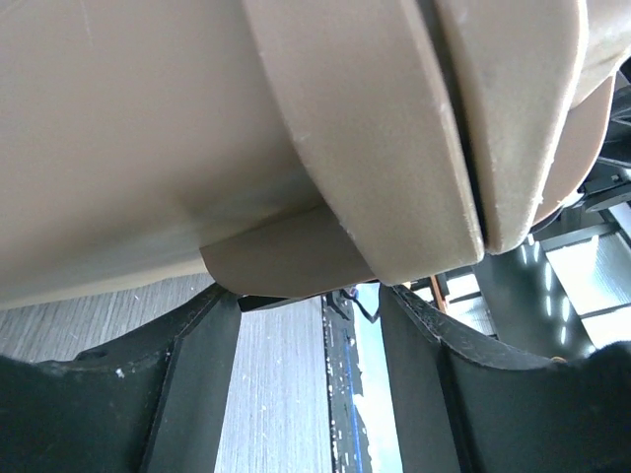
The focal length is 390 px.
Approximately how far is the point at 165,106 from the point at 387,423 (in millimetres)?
606

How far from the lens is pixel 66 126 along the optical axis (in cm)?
6.7

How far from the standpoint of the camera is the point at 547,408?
1.91 inches

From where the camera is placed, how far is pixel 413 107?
50 millimetres

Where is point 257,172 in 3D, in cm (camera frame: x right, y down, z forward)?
(-1.1, -1.3, 7.4)

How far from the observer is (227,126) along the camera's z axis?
67 millimetres

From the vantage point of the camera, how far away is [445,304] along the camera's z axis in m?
3.199

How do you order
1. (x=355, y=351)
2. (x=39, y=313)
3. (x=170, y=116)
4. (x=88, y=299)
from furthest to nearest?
(x=355, y=351), (x=88, y=299), (x=39, y=313), (x=170, y=116)

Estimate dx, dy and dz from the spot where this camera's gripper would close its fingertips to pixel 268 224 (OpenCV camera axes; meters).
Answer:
(-0.010, -0.020, -0.053)

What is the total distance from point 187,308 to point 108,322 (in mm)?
116

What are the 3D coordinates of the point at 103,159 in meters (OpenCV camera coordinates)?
(-0.039, -0.015, 0.071)

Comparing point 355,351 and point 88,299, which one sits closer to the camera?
point 88,299

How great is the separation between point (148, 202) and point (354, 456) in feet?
1.424

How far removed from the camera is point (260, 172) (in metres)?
0.074

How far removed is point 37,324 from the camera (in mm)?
162

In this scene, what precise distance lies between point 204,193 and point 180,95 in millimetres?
21

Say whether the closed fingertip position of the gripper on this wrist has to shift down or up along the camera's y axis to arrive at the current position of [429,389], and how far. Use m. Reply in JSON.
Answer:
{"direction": "down", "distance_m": 0.017}

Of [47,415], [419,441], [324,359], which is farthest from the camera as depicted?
[324,359]

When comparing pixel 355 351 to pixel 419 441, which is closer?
pixel 419 441

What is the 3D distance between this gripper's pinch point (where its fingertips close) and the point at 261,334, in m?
0.197

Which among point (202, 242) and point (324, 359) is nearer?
point (202, 242)

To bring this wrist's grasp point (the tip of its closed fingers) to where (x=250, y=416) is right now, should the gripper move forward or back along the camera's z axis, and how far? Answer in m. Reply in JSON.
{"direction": "forward", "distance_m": 0.129}

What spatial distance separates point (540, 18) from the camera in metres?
0.045

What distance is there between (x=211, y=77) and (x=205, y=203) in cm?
2.8

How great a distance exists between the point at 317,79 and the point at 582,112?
0.072m

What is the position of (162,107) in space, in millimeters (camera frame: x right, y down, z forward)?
(-26, -22, 65)

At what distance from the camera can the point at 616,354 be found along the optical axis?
0.124 ft
